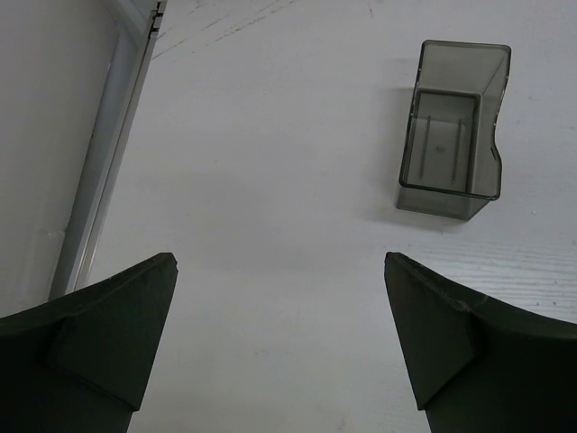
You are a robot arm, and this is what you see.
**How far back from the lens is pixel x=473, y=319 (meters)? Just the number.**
0.078

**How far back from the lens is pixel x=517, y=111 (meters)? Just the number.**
0.372

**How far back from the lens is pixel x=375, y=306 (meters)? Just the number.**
0.328

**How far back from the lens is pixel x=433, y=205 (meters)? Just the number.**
0.325

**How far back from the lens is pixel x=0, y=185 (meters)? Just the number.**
0.376

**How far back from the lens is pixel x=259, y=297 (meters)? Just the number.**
0.347

